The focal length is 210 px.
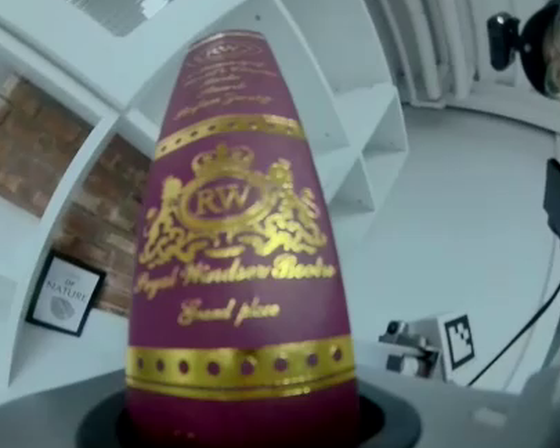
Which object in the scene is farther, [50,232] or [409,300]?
[409,300]

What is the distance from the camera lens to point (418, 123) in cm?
130.4

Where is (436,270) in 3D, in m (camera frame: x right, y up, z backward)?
(0.694, -0.180, -0.822)

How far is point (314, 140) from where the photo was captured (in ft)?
1.971

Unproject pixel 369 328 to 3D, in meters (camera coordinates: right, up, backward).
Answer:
(0.404, -0.438, -0.820)

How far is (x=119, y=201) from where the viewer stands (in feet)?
1.495

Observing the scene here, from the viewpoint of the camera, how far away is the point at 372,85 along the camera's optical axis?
25.30 inches

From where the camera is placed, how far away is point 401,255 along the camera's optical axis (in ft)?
3.053

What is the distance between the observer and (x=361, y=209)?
760mm

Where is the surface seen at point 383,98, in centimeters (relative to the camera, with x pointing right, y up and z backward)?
(32.2, 38.5, -59.0)

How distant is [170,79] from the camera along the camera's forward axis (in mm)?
407

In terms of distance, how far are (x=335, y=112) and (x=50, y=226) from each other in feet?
1.861

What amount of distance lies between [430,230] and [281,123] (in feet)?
3.646

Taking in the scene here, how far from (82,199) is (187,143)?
1.817ft

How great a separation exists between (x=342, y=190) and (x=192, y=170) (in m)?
0.734

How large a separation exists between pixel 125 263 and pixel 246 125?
0.627 m

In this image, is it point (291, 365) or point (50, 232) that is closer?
point (291, 365)

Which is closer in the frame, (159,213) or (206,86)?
(159,213)

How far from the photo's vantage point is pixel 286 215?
2.29 inches

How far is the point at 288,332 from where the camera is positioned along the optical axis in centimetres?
4.4

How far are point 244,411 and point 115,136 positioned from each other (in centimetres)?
60.4

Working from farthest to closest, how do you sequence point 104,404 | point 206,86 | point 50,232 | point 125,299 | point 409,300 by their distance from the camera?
point 409,300 > point 125,299 > point 50,232 > point 206,86 > point 104,404

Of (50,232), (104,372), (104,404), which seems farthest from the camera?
(104,372)
